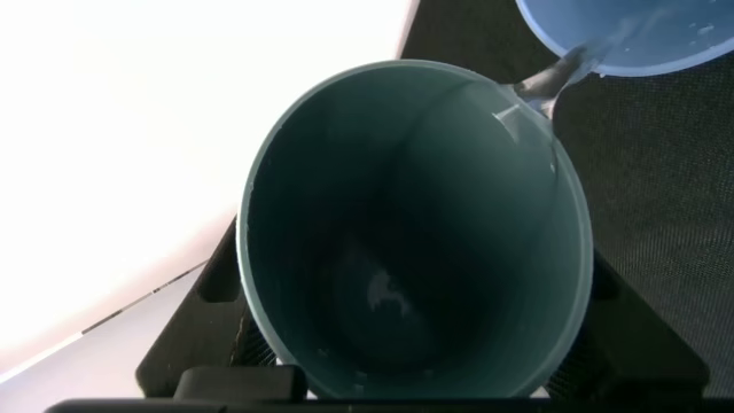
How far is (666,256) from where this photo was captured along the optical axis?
8.93 inches

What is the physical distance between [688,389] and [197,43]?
0.276 meters

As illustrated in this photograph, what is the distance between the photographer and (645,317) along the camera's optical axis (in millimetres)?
74

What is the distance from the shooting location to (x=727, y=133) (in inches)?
6.88

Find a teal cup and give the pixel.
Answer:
(414,230)

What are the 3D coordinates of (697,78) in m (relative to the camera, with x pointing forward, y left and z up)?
(0.174, -0.161, 0.060)

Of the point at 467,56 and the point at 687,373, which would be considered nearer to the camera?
the point at 687,373

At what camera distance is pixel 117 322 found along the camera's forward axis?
485 mm

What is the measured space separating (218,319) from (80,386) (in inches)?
20.77

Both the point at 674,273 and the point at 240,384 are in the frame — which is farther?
the point at 674,273

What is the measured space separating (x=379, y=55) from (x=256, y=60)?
0.117 metres

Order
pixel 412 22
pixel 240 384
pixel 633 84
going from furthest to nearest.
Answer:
1. pixel 412 22
2. pixel 633 84
3. pixel 240 384

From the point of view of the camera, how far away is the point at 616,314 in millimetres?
75

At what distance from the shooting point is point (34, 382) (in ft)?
1.442

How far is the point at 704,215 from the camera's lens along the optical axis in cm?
19.9

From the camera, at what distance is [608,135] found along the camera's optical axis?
22.2cm

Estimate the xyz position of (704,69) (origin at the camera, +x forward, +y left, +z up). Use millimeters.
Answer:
(171, -161, 63)

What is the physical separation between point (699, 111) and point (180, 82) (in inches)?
11.93
